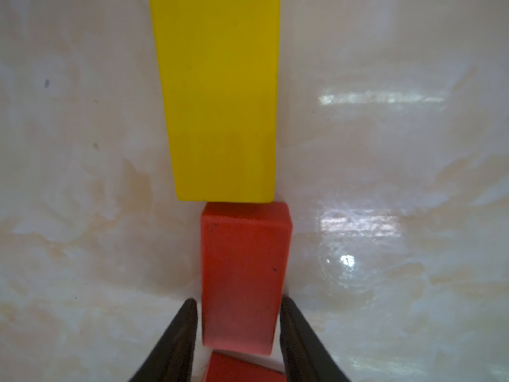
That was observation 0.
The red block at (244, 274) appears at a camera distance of 3 inches.
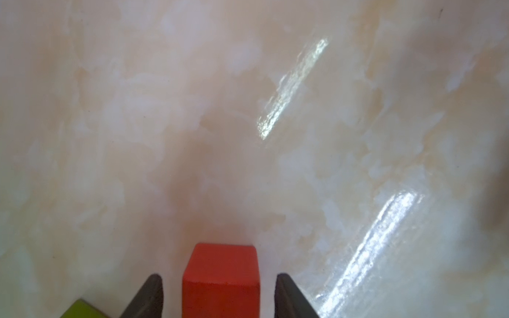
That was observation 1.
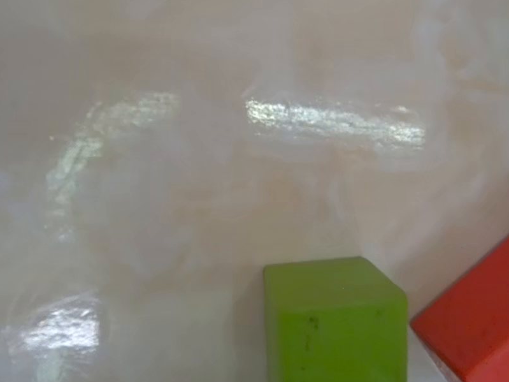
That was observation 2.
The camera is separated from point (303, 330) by 3 inches.
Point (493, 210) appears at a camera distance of 5 inches.
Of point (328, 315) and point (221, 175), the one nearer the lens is point (328, 315).
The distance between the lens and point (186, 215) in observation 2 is 5 inches.
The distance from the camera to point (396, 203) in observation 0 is 3 inches.
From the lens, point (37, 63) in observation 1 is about 4 inches away.
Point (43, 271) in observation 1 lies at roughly 5 inches from the camera.
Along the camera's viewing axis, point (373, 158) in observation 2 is 5 inches out.
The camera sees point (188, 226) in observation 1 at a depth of 5 inches.
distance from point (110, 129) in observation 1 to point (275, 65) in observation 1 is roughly 3 inches
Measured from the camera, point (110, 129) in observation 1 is 4 inches away.
